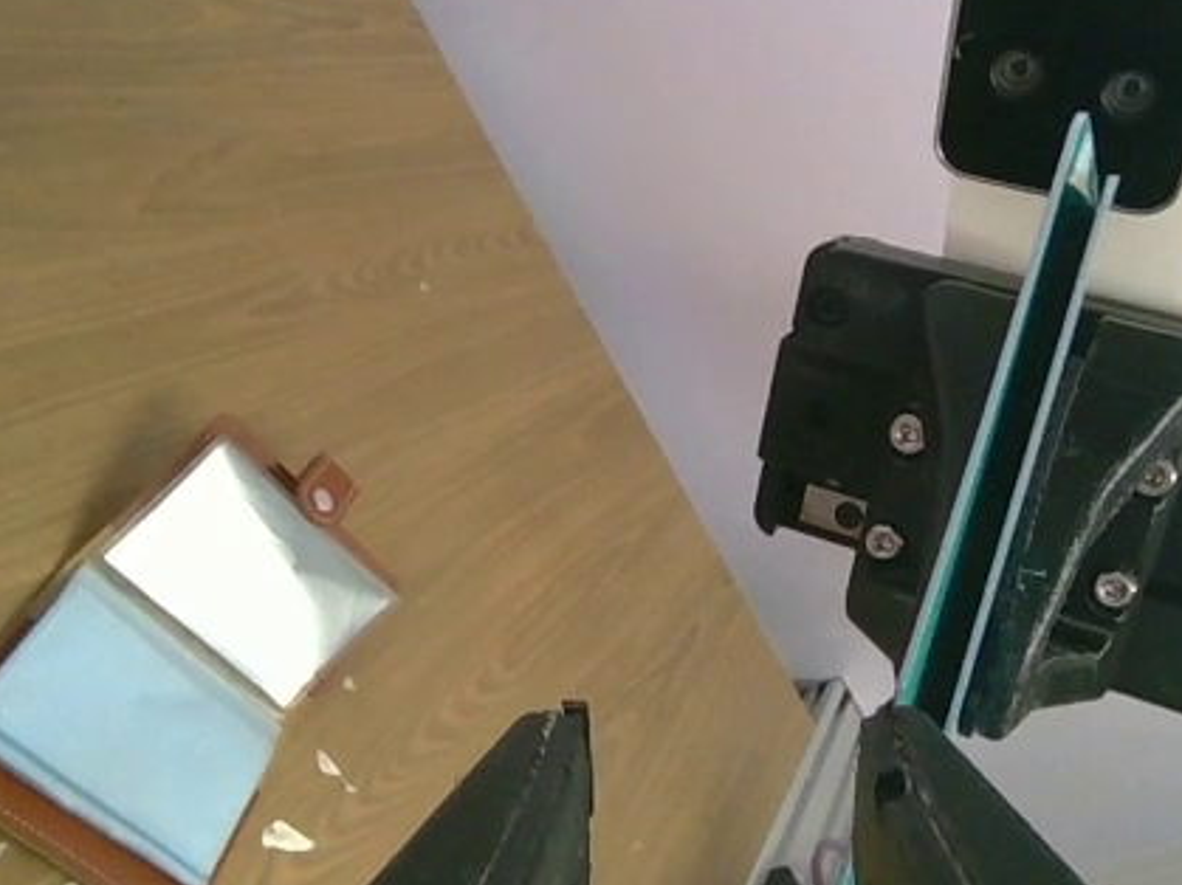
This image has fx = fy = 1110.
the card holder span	14.7 centimetres.
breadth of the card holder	9.7 centimetres.
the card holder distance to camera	40.7 centimetres.
